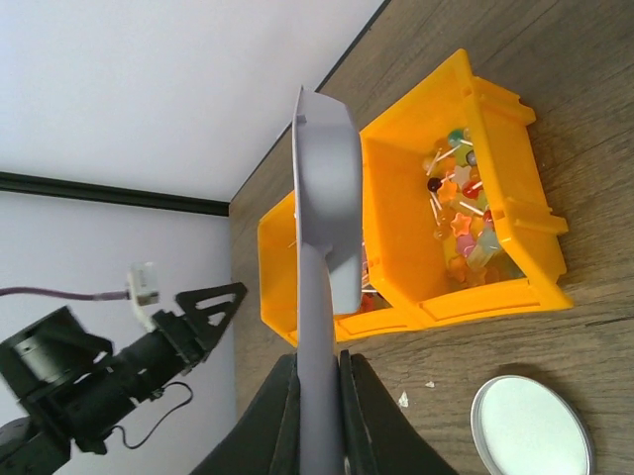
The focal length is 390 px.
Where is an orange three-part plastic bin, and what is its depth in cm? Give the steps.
Position in the image: (406, 257)
Opposite edges: (422, 81), (457, 322)
Size in the image = √((457 - 422)² + (322 - 81)²) = 244 px
Physical size ≈ 18.8 cm
Depth = focal length × physical size / size in the image = 390 × 18.8 / 244 = 30.0 cm
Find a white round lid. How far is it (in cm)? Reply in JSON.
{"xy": [527, 430], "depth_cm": 27.8}
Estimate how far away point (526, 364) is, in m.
0.285
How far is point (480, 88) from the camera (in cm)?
26.0
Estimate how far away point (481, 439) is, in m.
0.305
